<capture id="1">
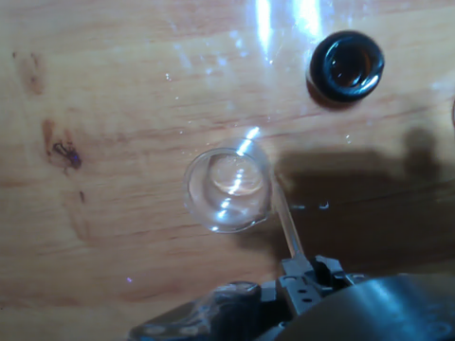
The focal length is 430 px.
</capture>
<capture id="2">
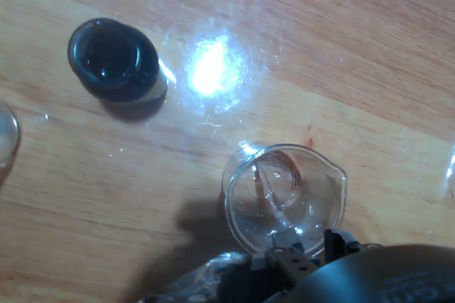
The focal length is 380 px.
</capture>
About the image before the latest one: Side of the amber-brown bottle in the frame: right.
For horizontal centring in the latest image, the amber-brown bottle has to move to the right.
